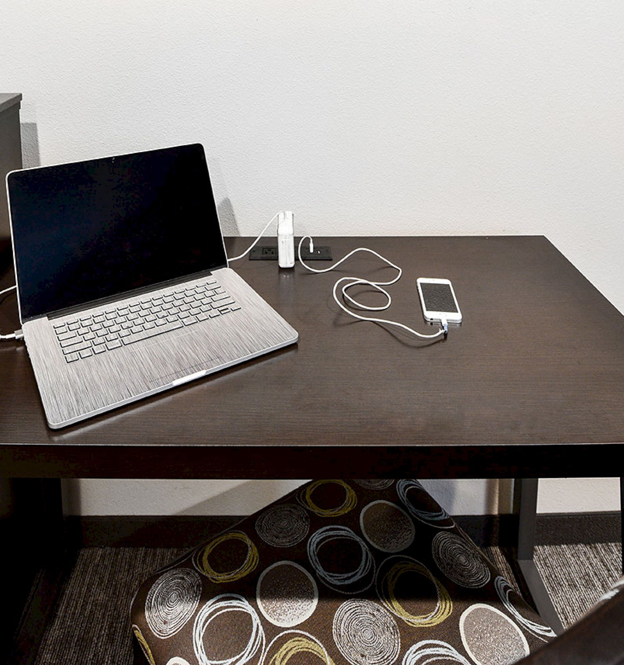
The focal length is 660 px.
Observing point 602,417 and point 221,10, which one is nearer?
point 602,417

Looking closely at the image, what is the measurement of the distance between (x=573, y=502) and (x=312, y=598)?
0.92 metres

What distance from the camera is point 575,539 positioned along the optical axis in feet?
5.04

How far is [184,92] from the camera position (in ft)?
3.73

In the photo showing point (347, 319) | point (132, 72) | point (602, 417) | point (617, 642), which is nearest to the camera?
point (617, 642)

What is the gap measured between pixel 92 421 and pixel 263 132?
0.66m

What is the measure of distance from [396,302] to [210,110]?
0.49 meters

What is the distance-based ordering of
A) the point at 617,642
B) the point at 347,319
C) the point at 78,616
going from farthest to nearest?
the point at 78,616 → the point at 347,319 → the point at 617,642

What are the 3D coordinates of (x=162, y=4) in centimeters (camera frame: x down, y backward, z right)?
(-54, -108, -25)

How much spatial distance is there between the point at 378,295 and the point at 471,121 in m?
0.40

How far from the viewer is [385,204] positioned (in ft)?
4.02

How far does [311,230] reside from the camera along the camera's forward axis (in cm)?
124

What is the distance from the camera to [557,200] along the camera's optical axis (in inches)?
48.6

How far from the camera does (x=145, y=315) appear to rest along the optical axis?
90 centimetres

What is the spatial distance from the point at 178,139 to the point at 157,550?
0.93m

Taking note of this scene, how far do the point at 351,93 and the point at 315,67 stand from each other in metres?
0.07

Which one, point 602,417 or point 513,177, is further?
point 513,177

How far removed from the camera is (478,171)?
3.95 ft

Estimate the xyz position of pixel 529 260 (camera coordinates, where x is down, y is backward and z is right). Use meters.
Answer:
(-0.13, -1.14, 0.38)

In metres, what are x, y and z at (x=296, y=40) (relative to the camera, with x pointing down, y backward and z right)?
(-0.49, -1.11, -0.03)

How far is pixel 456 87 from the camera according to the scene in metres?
1.14

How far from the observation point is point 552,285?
105cm
